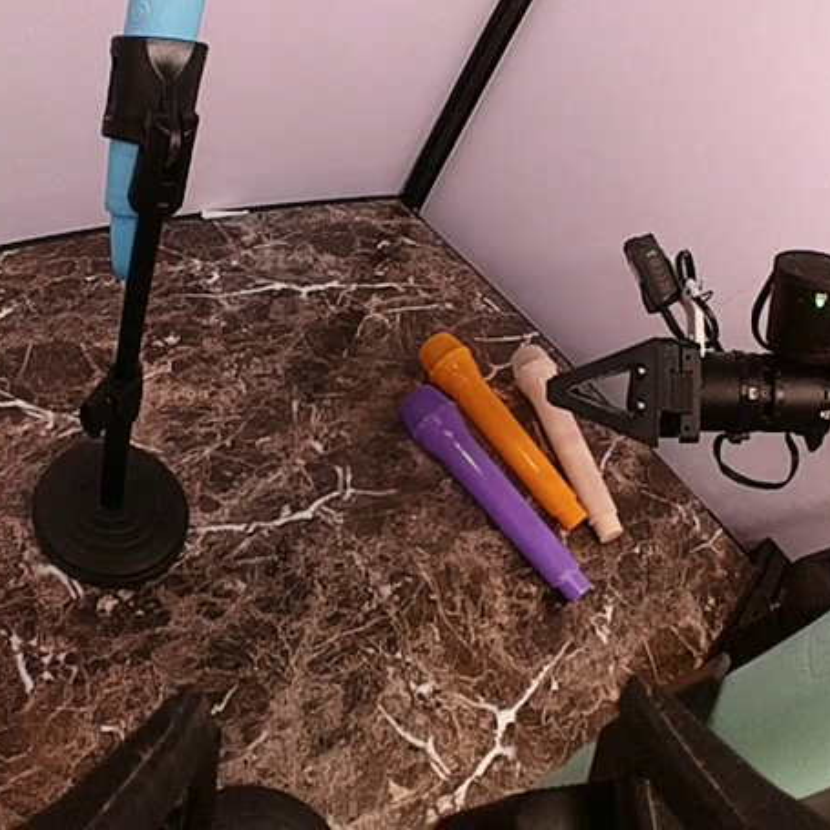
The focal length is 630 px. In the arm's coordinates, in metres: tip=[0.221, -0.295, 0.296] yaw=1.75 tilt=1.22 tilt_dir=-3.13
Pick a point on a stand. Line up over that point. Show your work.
Stand: at (110, 509)
Spot straight below the gripper: (208, 820)
Error right in the image: about -0.095 m
Error up in the image: about 0.185 m
Image right, in the arm's axes = (cos(yaw), sin(yaw)) = (cos(1.75), sin(1.75)) = (-0.178, 0.984)
Image up, in the arm's axes = (-sin(yaw), cos(yaw)) = (-0.984, -0.178)
Move = error right * image right + error up * image up = -0.095 * (-0.178, 0.984) + 0.185 * (-0.984, -0.178) = (-0.165, -0.126) m
Target = tip + move = (0.221, -0.295) + (-0.165, -0.126) = (0.056, -0.421) m
Distance to move = sqrt((-0.165)^2 + (-0.126)^2) = 0.208 m
Lined up before moving (within 0.02 m)? 0.208 >= 0.02, so no
